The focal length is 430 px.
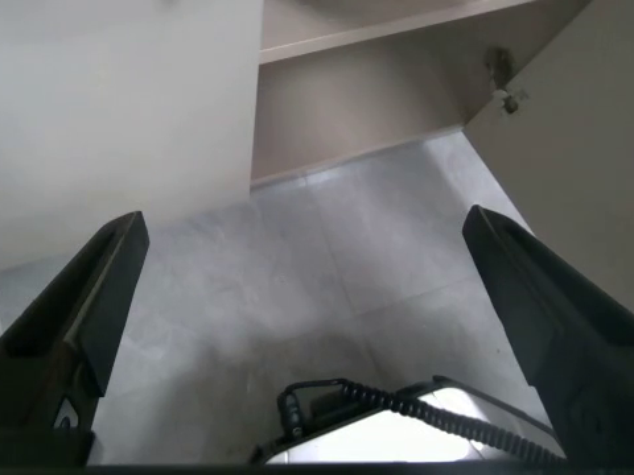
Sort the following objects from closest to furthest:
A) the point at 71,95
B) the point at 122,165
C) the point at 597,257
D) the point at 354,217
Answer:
1. the point at 71,95
2. the point at 122,165
3. the point at 597,257
4. the point at 354,217

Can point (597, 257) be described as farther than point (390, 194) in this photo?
No

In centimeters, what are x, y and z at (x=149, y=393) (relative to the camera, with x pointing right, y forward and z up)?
(-26.3, 64.9, -24.6)

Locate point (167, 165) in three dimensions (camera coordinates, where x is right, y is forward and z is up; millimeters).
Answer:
(-161, 448, 77)

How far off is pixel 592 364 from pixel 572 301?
19mm

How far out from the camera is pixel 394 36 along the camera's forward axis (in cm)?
73.9

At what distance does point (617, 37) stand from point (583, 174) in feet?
0.549

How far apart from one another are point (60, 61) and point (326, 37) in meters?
0.223

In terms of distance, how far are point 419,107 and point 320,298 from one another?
354 millimetres

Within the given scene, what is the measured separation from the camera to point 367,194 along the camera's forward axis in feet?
2.630

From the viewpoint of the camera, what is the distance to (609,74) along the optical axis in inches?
19.73

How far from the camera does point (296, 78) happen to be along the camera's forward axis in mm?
682

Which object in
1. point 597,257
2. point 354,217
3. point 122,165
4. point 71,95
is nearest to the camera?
point 71,95

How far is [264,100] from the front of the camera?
0.663 meters

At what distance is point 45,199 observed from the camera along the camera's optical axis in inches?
16.30

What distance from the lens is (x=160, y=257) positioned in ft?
2.310

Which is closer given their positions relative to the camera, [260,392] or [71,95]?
[71,95]

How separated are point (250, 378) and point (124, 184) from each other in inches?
15.06

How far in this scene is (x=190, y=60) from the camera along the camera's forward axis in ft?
0.970

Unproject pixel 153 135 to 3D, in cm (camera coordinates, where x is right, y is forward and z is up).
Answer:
(-14.8, 37.7, 9.2)

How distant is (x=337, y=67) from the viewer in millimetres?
702

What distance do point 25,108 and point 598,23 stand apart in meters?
0.558

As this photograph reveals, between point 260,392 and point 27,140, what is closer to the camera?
point 27,140
